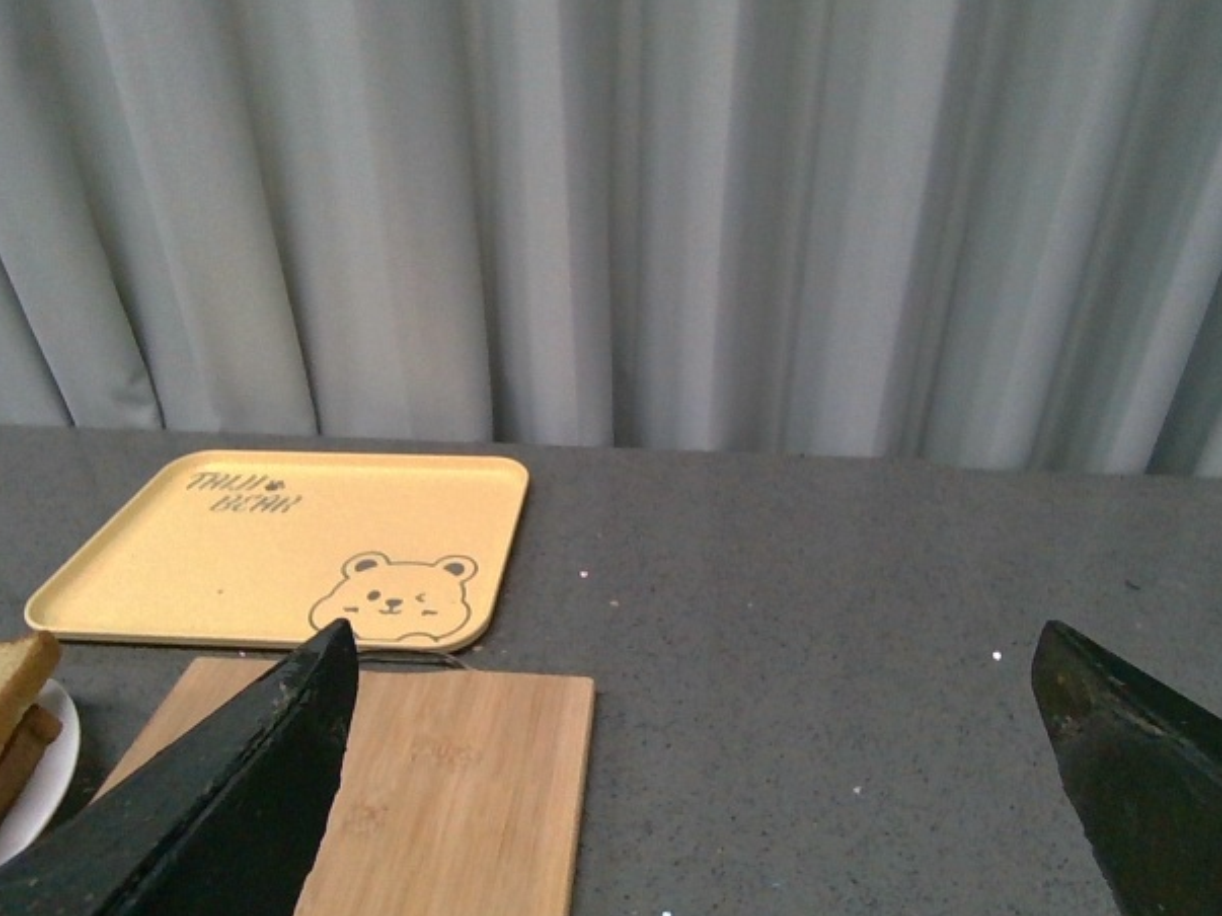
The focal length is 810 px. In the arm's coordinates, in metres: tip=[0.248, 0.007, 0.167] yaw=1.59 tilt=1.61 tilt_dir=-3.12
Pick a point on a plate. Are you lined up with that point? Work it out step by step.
Plate: pixel (39, 799)
Going straight down, the gripper lands: below the picture
Offset right in the picture ≈ -0.292 m
Offset up in the picture ≈ 0.186 m
Picture right, in the arm's axes = (cos(yaw), sin(yaw)) = (cos(1.59), sin(1.59)) = (-0.019, 1.000)
Picture up, in the arm's axes = (-sin(yaw), cos(yaw)) = (-1.000, -0.019)
Move = offset right × picture right + offset up × picture up = -0.292 × (-0.019, 1.000) + 0.186 × (-1.000, -0.019) = (-0.180, -0.296) m
New position = tip + move = (0.248, 0.007) + (-0.180, -0.296) = (0.068, -0.289) m
Distance to move = √((-0.180)² + (-0.296)²) = 0.346 m
Lined up (within 0.02 m)? 0.346 ≥ 0.02, so no
